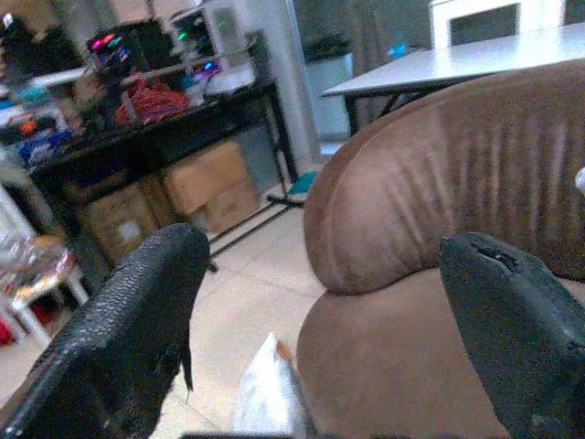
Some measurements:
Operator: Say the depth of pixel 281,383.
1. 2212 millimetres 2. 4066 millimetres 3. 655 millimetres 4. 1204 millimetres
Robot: 3
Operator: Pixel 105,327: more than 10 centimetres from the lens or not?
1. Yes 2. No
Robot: 2
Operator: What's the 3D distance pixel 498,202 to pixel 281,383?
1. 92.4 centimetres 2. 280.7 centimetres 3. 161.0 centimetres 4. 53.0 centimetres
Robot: 4
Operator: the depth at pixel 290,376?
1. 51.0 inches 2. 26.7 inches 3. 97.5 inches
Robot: 2
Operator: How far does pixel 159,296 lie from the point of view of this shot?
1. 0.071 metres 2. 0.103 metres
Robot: 1
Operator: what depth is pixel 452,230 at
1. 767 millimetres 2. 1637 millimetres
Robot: 1
